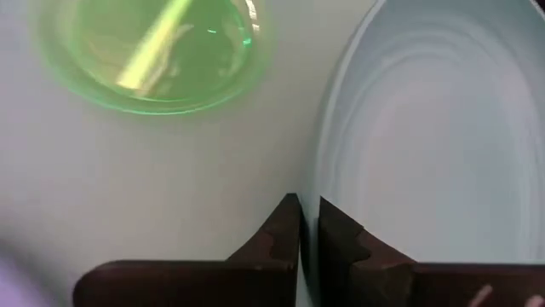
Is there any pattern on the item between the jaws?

It has faint curved rings that follow its edge.

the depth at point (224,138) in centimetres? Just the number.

17.9

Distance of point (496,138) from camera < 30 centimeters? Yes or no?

yes

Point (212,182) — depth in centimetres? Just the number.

16.8

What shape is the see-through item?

It looks round, with a curved rim.

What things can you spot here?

A see-through green dish, a white plate and dark gripper jaws.

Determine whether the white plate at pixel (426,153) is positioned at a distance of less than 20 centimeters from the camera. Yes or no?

yes

